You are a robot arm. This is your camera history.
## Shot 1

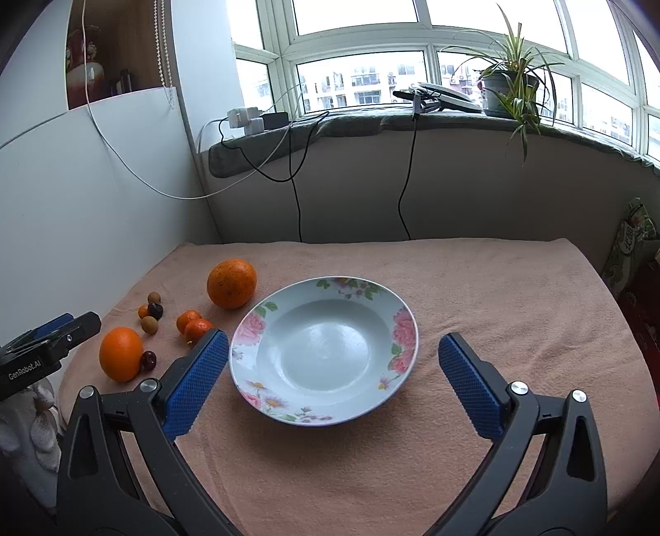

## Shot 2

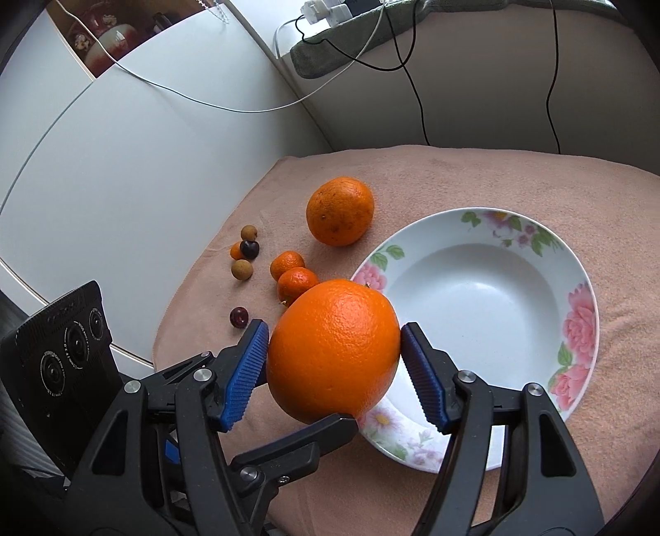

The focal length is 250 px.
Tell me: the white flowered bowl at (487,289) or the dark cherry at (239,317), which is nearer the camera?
the white flowered bowl
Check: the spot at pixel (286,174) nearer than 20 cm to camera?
no
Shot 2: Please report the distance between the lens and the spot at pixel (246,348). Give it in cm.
9.2 cm
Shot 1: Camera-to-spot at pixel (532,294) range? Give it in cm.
24.6 cm
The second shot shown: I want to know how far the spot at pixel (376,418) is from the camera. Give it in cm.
12.6 cm
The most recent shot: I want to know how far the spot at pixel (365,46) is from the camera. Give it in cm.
27.6 cm
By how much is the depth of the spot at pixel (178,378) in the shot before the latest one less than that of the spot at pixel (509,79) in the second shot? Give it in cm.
15.2 cm
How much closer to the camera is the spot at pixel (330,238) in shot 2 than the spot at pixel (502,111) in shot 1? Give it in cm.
14.2 cm
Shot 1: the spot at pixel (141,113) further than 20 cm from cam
yes
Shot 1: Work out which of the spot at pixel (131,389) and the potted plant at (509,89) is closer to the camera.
the spot at pixel (131,389)
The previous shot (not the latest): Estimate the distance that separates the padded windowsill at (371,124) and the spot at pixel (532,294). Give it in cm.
39.4 cm
